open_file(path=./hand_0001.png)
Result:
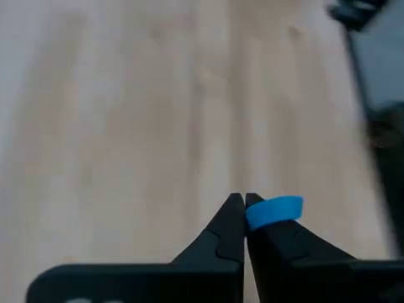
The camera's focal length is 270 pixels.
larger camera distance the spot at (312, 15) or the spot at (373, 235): the spot at (312, 15)
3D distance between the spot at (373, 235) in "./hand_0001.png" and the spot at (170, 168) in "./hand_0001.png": 24.0 cm
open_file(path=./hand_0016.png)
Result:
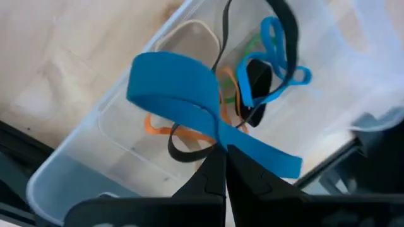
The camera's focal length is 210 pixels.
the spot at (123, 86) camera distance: 16.6 cm
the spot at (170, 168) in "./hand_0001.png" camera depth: 29.1 cm
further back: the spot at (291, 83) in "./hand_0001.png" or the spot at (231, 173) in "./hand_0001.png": the spot at (291, 83) in "./hand_0001.png"
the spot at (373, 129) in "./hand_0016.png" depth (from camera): 23.7 cm
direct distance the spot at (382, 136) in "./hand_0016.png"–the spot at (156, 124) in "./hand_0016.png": 26.5 cm
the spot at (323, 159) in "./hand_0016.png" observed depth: 24.9 cm
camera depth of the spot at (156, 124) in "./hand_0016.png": 18.6 cm
